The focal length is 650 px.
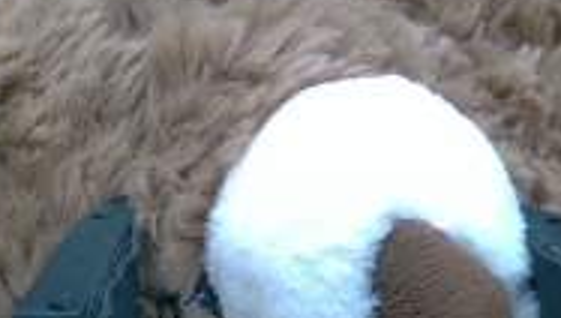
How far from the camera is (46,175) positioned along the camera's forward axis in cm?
8.5

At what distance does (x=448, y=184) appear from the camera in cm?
7.7

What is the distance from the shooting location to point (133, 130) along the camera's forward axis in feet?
0.28

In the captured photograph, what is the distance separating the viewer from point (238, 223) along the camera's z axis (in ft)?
0.24

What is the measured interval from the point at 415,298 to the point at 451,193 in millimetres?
14

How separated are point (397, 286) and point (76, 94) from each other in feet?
0.16

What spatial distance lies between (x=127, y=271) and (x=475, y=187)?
0.04 m

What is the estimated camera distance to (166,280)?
78 mm

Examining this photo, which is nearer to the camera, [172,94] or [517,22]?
[172,94]

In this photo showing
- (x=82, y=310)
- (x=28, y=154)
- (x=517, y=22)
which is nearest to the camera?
(x=82, y=310)

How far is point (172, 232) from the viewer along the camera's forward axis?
8.0 cm

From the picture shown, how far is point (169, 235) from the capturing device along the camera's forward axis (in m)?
0.08

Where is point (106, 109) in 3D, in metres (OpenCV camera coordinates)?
(-0.023, -0.006, 0.088)

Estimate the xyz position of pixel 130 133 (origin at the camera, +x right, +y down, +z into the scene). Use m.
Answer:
(-0.020, -0.003, 0.087)

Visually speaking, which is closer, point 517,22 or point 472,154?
point 472,154

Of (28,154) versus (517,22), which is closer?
(28,154)

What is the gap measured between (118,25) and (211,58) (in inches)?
0.60

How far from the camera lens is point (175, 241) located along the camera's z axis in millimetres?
80

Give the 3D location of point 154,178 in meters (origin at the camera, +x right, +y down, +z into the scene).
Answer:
(-0.016, 0.003, 0.084)

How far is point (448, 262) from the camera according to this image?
7.2 centimetres

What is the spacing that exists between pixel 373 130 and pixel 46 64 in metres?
0.04

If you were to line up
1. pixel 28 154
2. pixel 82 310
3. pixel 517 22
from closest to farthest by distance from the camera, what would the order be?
pixel 82 310, pixel 28 154, pixel 517 22
